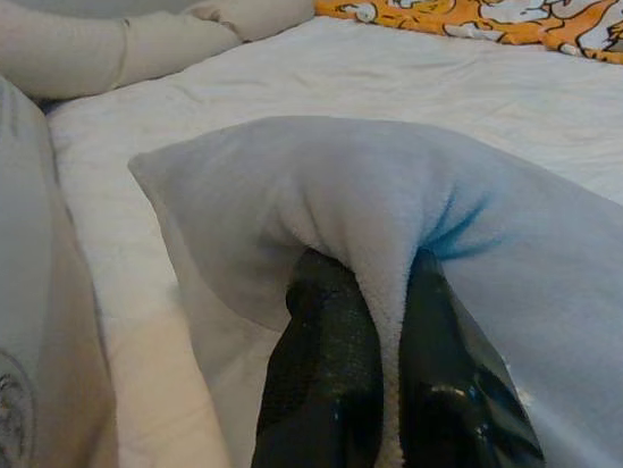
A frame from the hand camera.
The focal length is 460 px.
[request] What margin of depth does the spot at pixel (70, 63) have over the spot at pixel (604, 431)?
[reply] 82.1 centimetres
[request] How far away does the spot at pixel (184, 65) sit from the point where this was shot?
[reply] 98.2 centimetres
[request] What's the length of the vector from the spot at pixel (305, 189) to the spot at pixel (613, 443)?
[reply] 7.1 centimetres
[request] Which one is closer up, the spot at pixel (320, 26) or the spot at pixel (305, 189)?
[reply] the spot at pixel (305, 189)
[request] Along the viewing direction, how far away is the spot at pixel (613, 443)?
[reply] 7.3 centimetres
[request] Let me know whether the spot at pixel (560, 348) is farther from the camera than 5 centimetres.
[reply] yep
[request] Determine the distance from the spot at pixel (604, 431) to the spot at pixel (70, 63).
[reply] 103.1 centimetres
